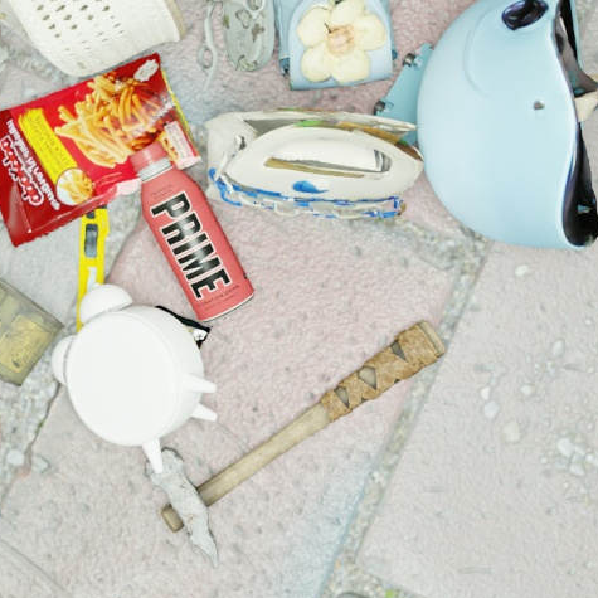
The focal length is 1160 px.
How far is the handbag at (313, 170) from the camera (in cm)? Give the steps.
Edge pixels: (205, 156), (424, 167)
Physical span parallel to the image plane ≈ 20.1 cm
Span in the image = √((424 - 205)² + (167 - 156)²) = 219 px
Depth = focal length × physical span / span in the image = 1160 × 20.1 / 219 = 106.5 cm
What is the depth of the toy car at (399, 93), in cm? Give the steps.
Edge pixels: (428, 43), (409, 144)
Physical span parallel to the image plane ≈ 10.2 cm
Span in the image = √((428 - 409)² + (144 - 43)²) = 103 px
Depth = focal length × physical span / span in the image = 1160 × 10.2 / 103 = 114.9 cm
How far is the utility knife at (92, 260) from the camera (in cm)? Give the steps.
Edge pixels: (83, 215), (79, 326)
Physical span parallel to the image plane ≈ 11.0 cm
Span in the image = √((83 - 79)² + (326 - 215)²) = 111 px
Depth = focal length × physical span / span in the image = 1160 × 11.0 / 111 = 115.0 cm
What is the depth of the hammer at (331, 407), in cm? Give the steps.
Edge pixels: (162, 517), (437, 332)
Physical span parallel to the image plane ≈ 31.9 cm
Span in the image = √((437 - 162)² + (517 - 332)²) = 331 px
Depth = focal length × physical span / span in the image = 1160 × 31.9 / 331 = 111.8 cm
